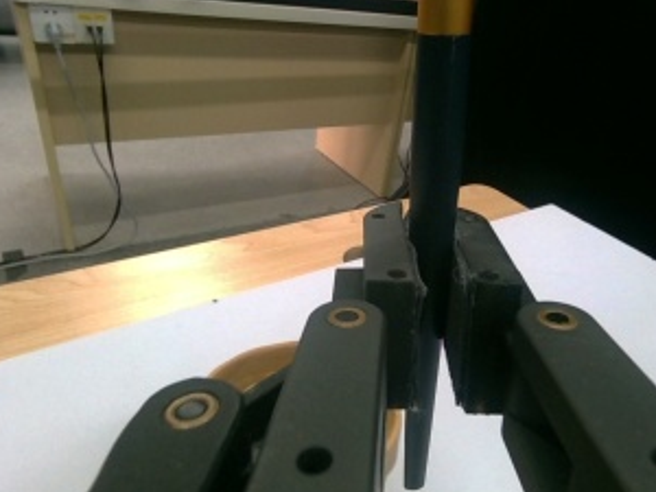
Tell me if the dark pencil at (438, 176) is beyond 5 centimetres from the camera. Reply YES or NO. Answer: YES
Tell me if point (589, 162) is beyond 53 centimetres from the camera. Reply YES or NO. Answer: YES
Tell me if the white table sheet at (611, 263) is beyond 29 centimetres from the camera. Reply YES or NO. Answer: YES
Tell me if point (394, 482) is beyond 36 centimetres from the camera. Reply YES or NO. Answer: NO
Tell me if point (200, 368) is beyond 50 centimetres from the camera. Reply YES or NO. Answer: NO
